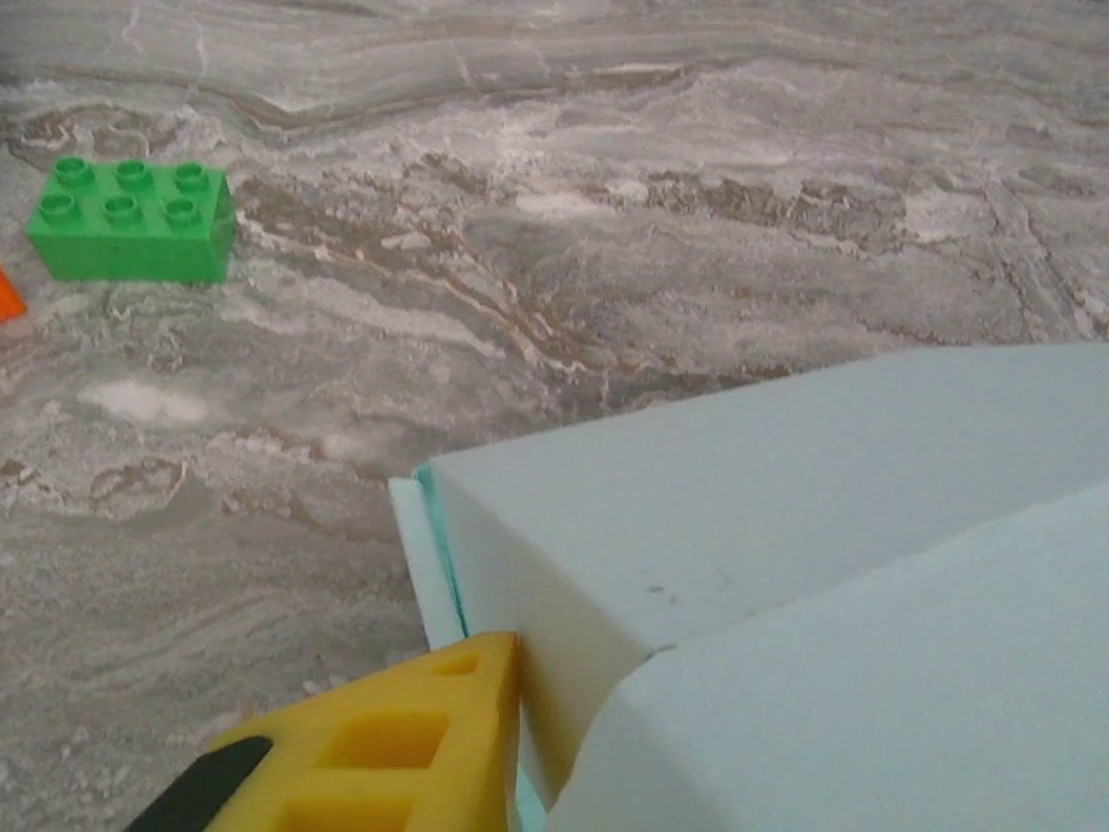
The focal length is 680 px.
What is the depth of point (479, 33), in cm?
32.0
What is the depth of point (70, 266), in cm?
19.9
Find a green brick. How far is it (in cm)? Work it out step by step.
Location: (122, 221)
Edge pixels: (130, 279), (131, 159)
Span in the image = sqrt((131 - 130)^2 + (279 - 159)^2) = 120 px
Real span: about 3.7 cm
Distance from the camera = focal length * real span / span in the image = 680 * 3.7 / 120 = 21.0 cm
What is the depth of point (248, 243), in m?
0.224
